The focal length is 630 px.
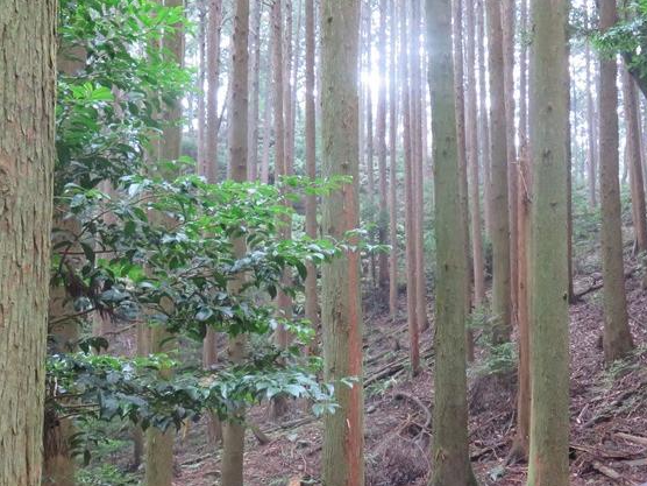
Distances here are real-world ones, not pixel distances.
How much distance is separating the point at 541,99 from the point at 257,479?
337 inches

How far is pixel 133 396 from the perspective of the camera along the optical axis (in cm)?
309

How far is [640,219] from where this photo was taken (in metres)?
14.7

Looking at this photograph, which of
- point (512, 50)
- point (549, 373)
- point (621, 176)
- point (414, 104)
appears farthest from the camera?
point (621, 176)

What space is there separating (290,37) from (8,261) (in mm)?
19388

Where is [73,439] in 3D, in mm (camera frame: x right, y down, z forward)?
(-1292, 1037, 3473)

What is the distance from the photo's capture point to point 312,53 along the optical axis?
52.2 feet

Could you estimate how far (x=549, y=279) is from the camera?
4701 millimetres

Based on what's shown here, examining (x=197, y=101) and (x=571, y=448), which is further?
(x=197, y=101)

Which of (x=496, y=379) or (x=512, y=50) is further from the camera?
(x=512, y=50)

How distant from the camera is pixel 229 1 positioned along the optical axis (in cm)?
2996

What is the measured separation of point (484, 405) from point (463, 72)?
35.4 ft

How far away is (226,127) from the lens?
104 ft

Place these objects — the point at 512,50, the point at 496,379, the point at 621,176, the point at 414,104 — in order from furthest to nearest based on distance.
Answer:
the point at 621,176
the point at 414,104
the point at 512,50
the point at 496,379

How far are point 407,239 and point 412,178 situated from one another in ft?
5.21

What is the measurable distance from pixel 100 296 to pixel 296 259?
3.27ft

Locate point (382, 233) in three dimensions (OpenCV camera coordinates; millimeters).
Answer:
(2304, -350, 24156)

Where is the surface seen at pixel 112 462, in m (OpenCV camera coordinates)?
(-4.61, 4.85, 14.51)

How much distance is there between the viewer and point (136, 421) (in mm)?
3067

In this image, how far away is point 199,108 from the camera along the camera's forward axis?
80.0 feet

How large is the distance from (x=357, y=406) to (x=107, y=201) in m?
2.42

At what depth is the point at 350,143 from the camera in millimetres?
4890
